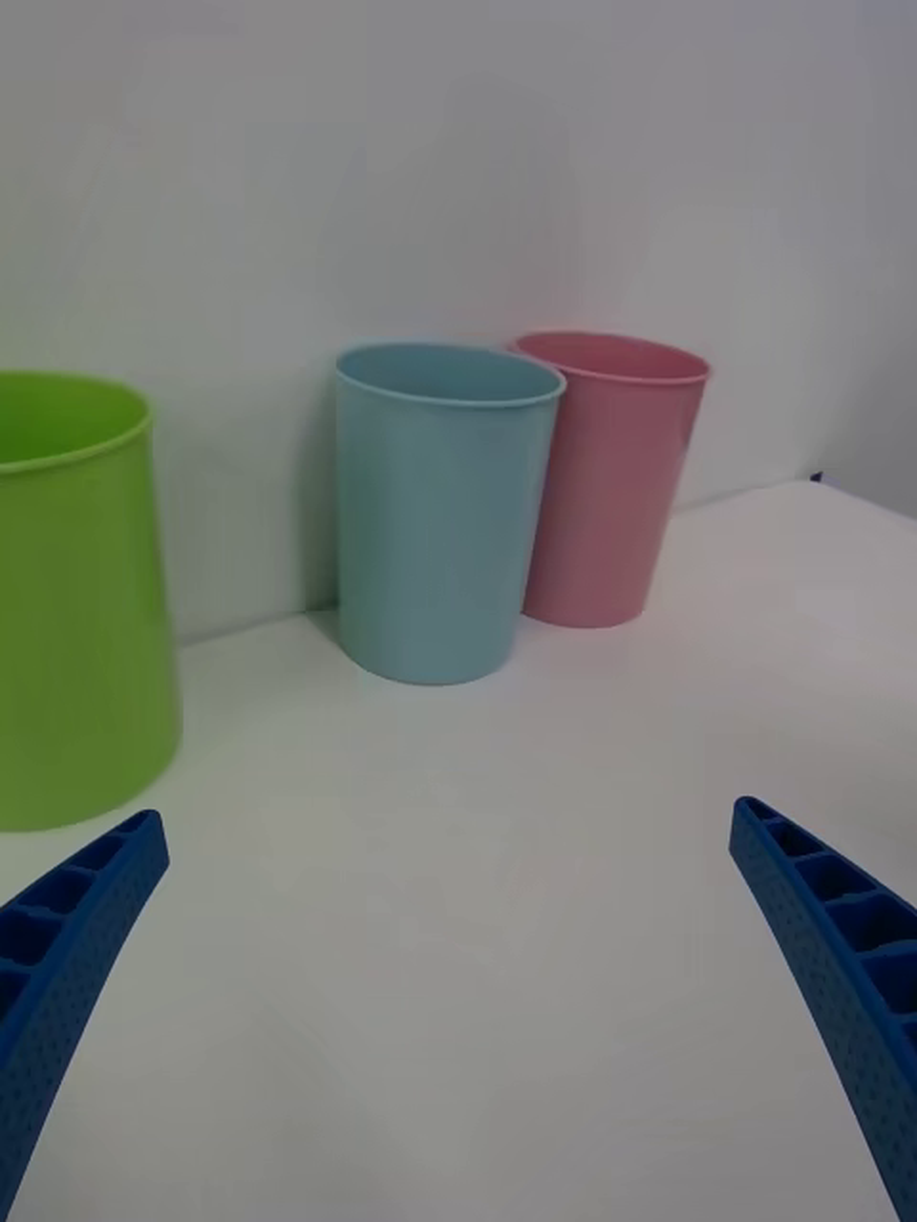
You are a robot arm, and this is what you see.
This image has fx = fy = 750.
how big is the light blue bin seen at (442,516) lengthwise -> 10.6 inches
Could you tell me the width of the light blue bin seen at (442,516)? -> 5.8 inches
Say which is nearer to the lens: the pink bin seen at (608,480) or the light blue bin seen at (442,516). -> the light blue bin
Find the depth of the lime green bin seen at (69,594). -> 14.9 inches
